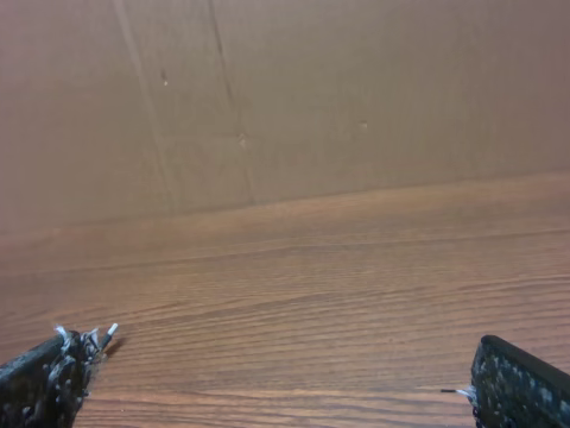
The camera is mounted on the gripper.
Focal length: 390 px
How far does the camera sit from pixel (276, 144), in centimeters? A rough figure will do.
61 centimeters.

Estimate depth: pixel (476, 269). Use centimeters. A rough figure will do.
40 centimeters.

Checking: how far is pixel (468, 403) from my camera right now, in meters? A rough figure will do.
0.27 meters.

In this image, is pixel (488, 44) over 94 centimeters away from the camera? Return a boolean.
False

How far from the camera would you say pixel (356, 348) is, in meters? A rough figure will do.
0.33 meters.

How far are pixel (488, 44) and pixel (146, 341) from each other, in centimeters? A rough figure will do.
56 centimeters.

